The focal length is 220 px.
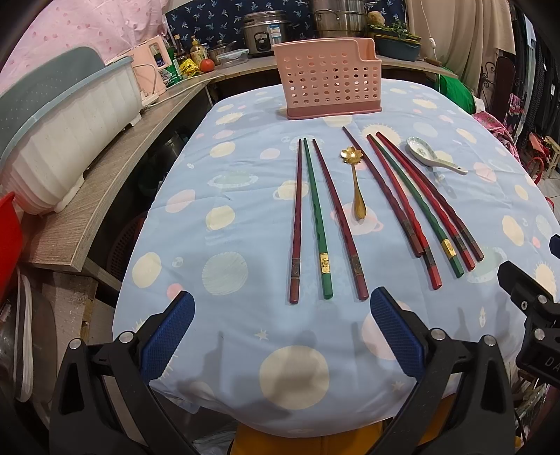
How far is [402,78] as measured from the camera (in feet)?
2.259

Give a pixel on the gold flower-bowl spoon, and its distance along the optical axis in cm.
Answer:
(356, 189), 22.7 cm

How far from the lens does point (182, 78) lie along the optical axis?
0.725 metres

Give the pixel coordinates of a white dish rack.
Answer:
(66, 137)

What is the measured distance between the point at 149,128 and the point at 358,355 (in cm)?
47.9

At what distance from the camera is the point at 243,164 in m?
0.296

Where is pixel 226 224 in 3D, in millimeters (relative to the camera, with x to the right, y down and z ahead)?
(-59, -3, 231)

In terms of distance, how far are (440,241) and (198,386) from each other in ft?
0.835

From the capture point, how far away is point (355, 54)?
0.251 m

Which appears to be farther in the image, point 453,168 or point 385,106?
point 385,106

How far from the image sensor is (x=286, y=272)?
0.607 ft

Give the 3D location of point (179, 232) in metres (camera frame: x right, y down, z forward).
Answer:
(-0.120, 0.007, 0.237)

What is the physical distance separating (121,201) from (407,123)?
0.811 m

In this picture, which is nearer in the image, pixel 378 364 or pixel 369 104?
pixel 378 364

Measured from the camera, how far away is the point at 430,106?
0.340 metres

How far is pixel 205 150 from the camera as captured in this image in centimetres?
34.6

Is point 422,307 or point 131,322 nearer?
point 422,307

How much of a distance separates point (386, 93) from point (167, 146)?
0.635 metres

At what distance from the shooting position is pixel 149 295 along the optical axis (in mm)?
191

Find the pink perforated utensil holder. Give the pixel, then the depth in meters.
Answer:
(327, 79), 0.293 meters
